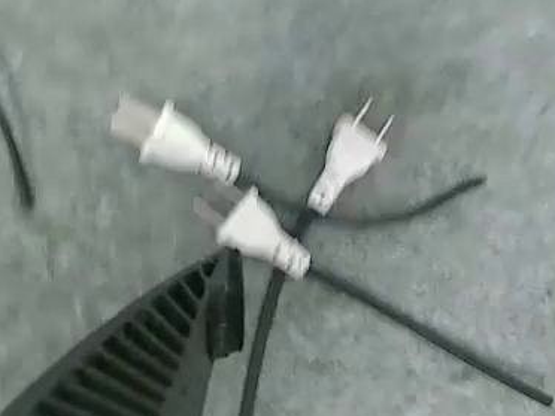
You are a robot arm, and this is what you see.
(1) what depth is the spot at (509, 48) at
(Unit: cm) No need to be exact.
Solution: 33 cm
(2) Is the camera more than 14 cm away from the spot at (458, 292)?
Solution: yes
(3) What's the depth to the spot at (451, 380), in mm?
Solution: 303 mm
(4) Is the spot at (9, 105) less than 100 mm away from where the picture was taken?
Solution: no
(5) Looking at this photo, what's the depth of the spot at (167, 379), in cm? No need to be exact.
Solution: 10 cm
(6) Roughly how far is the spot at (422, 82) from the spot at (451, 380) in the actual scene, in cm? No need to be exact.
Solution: 14 cm
